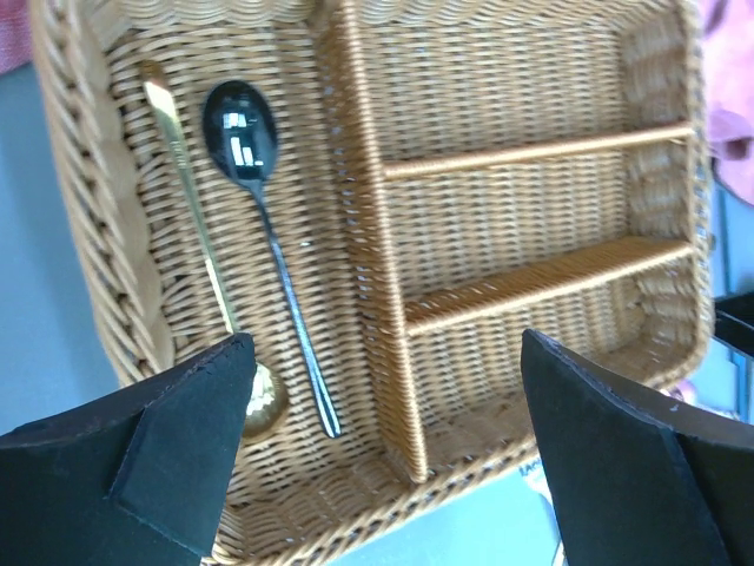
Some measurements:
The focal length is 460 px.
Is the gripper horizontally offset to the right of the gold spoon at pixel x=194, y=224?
yep

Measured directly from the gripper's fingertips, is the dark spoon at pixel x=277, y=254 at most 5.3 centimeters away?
nope

